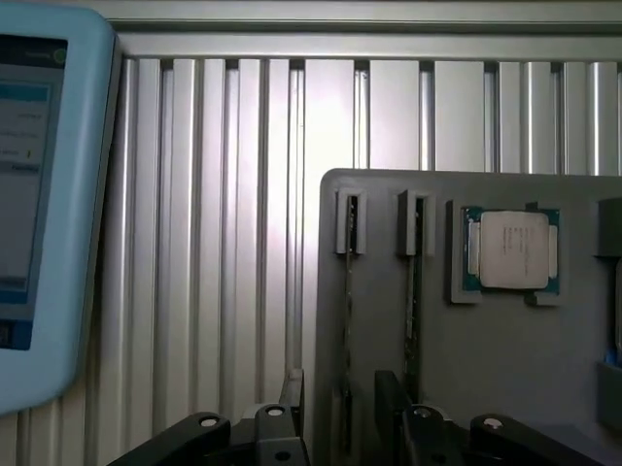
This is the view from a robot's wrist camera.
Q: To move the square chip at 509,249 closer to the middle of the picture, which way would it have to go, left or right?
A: Left.
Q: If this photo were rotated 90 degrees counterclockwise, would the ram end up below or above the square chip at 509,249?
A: Below.
